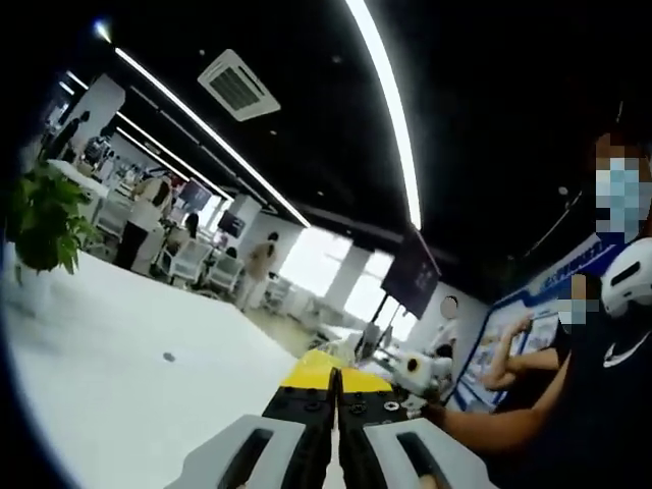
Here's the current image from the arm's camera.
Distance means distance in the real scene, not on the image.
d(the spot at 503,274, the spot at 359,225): 10.5 feet.
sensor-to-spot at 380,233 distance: 14.4 feet.
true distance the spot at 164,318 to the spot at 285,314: 14.5 feet.
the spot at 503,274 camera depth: 10.6 feet.
